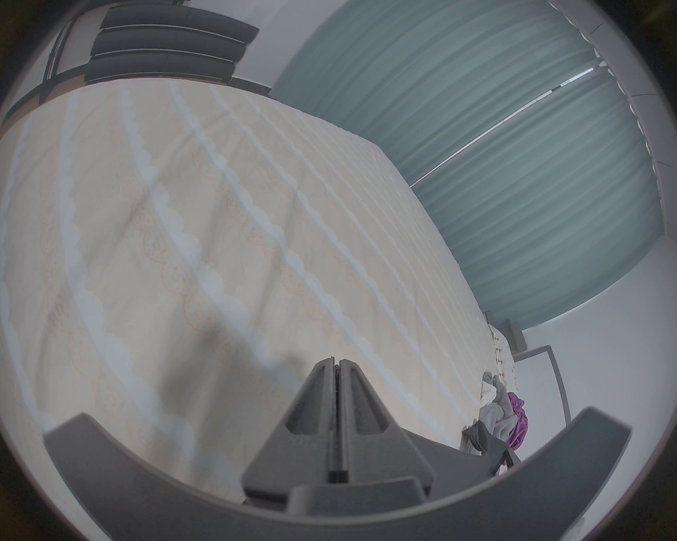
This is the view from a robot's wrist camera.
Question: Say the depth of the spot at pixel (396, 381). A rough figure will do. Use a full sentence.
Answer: The z-distance from the camera to the spot at pixel (396, 381) is 197 millimetres.

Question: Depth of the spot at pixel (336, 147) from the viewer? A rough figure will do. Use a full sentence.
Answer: The depth at the spot at pixel (336, 147) is 429 millimetres.

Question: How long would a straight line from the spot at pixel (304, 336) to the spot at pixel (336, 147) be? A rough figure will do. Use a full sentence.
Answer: Between the spot at pixel (304, 336) and the spot at pixel (336, 147), the distance is 475 millimetres.

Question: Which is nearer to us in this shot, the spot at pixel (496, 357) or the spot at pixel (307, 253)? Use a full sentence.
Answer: Comparing the spot at pixel (496, 357) and the spot at pixel (307, 253), the smaller distance from the camera belongs to the spot at pixel (307, 253).

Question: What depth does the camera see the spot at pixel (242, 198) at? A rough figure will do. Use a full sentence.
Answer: The spot at pixel (242, 198) appears at a camera distance of 161 millimetres.

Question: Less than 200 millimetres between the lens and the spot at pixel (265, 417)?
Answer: Yes.

